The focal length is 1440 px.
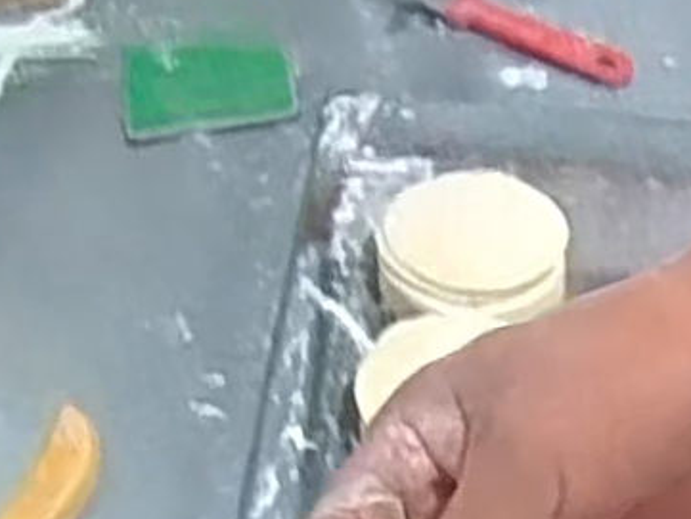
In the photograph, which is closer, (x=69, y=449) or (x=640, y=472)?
(x=640, y=472)

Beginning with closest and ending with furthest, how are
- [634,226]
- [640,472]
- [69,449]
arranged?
[640,472]
[69,449]
[634,226]

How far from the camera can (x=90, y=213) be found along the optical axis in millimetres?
760

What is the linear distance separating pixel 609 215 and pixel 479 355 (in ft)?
1.210

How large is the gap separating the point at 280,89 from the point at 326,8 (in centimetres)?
9.1

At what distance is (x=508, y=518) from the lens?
14.41 inches

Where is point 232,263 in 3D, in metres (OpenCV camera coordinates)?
(-0.058, 0.002, 0.738)

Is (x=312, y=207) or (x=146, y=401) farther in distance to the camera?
(x=312, y=207)

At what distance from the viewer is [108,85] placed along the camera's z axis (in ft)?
2.726

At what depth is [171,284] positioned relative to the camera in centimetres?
72.4

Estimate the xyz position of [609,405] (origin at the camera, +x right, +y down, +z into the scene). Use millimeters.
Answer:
(67, 37, 370)

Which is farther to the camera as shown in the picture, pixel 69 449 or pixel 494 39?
pixel 494 39

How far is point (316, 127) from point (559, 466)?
1.504 feet

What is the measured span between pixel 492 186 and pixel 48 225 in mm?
232

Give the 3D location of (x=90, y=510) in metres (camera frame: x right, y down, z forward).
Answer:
(-0.110, 0.108, 0.627)

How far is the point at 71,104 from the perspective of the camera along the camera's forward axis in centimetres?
81.5

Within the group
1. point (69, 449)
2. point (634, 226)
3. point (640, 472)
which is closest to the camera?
point (640, 472)

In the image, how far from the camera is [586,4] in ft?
3.035

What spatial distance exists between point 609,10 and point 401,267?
32.9 centimetres

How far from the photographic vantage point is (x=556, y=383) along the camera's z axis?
1.218 ft

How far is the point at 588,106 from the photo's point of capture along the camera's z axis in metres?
0.826

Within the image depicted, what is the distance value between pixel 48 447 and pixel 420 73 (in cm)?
32.6

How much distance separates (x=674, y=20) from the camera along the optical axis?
915 mm
